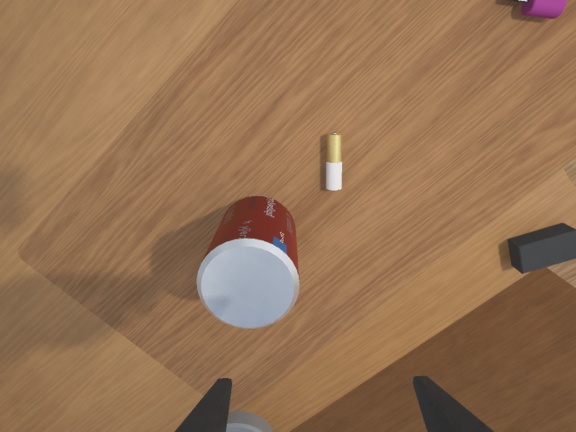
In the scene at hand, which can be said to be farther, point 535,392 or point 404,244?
point 535,392

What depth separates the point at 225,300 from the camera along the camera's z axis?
0.863 ft

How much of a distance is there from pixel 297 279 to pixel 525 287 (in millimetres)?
649

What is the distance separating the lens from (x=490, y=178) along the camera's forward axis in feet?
1.138

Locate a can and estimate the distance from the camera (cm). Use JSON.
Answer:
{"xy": [251, 265], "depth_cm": 25.4}

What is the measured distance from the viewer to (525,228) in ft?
1.197

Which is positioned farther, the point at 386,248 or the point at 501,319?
the point at 501,319

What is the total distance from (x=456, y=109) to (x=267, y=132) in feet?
0.556

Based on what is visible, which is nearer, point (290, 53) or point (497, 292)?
point (290, 53)

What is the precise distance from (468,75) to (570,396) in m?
0.504

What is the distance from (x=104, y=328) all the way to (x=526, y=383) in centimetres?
62.4

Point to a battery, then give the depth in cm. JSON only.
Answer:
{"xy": [334, 161], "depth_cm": 32.6}

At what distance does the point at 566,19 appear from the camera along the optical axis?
30.1cm

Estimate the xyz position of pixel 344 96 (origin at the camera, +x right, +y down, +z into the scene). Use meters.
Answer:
(0.049, -0.105, 0.321)

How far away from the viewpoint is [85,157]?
338mm

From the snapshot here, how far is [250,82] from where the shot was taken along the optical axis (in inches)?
12.46

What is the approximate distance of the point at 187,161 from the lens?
34.0cm

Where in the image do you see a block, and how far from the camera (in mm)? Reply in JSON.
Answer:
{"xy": [543, 247], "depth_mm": 350}

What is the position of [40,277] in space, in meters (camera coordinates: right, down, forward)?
(-0.257, 0.064, 0.380)

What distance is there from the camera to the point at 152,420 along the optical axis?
44.8cm
